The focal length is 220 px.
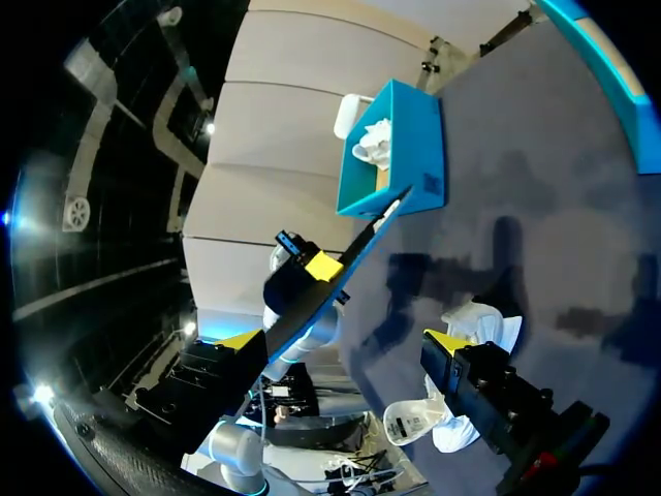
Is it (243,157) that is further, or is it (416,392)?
(243,157)

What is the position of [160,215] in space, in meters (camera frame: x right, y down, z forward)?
(-4.095, -0.861, 3.485)

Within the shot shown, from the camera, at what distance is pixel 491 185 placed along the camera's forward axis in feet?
0.99

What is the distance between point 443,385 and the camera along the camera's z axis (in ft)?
0.27

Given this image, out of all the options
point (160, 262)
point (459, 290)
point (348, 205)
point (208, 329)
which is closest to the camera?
point (459, 290)

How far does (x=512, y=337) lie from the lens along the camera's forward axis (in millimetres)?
225

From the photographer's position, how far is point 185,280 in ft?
15.21

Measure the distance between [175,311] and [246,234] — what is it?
4.99m

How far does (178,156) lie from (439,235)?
5456mm

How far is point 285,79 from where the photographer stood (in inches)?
55.00

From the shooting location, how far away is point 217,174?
158.1 cm

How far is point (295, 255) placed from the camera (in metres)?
0.29

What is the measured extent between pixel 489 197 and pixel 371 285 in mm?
512

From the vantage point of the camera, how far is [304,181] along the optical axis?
5.965 feet

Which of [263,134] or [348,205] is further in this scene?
[263,134]

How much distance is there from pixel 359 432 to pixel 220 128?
3.74 metres

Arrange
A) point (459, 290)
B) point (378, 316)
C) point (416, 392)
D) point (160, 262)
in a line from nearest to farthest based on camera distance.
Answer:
point (459, 290) < point (416, 392) < point (378, 316) < point (160, 262)

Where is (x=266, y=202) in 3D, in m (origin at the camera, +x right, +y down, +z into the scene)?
(-0.636, -0.426, 1.660)

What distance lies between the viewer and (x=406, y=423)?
236 mm

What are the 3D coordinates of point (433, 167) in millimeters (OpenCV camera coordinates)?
(188, -184, 411)

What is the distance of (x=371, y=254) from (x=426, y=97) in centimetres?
54.3

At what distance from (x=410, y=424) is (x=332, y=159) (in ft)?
6.45

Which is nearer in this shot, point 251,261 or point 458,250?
point 458,250
